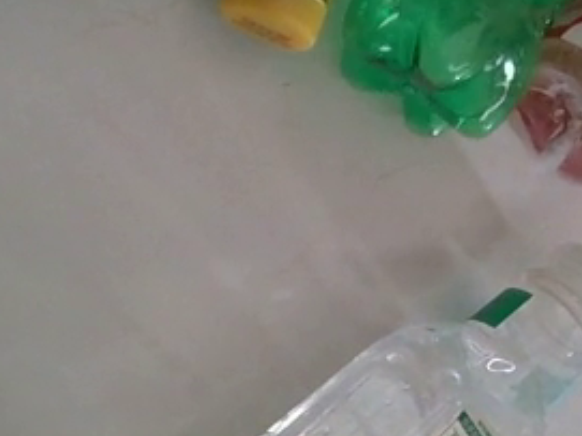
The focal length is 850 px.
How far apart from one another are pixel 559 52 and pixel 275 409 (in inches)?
5.94

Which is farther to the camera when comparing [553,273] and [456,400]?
[553,273]

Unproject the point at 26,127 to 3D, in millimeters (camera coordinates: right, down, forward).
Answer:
(-75, -26, 256)

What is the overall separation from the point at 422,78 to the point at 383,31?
0.062 feet

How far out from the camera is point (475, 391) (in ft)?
0.811

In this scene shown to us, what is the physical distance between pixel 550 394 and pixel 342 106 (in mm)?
118

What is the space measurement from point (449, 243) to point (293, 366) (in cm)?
7.2

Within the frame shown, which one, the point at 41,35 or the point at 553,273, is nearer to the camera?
the point at 41,35

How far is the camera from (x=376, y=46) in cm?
25.6

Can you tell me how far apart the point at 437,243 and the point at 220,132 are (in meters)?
0.087

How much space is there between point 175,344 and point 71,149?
0.067 metres

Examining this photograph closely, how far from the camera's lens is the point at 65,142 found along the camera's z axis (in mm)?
260

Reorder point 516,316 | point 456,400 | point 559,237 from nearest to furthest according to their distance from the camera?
1. point 456,400
2. point 516,316
3. point 559,237

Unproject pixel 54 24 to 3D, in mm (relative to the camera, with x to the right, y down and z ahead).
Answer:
(-68, -57, 259)

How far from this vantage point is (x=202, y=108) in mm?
273

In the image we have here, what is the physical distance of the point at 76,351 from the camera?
260 millimetres

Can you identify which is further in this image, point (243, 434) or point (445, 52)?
point (243, 434)

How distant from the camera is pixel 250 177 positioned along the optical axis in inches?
10.95

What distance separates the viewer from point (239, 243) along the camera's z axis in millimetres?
276

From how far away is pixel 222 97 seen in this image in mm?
275

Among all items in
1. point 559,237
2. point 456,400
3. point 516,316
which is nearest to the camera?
point 456,400

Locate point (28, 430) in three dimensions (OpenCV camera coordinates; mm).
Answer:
(-74, 61, 255)

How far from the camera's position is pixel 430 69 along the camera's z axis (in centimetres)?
25.3
